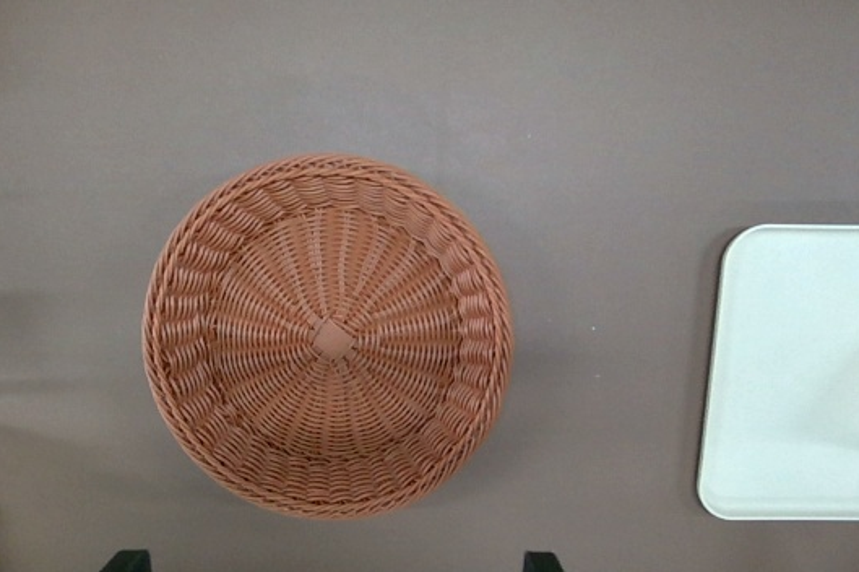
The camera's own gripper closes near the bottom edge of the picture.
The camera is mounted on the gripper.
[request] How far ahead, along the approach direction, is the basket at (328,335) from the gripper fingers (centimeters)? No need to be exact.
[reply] 39 cm.
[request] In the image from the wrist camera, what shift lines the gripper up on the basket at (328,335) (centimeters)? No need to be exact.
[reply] Left 4 cm, up 1 cm.
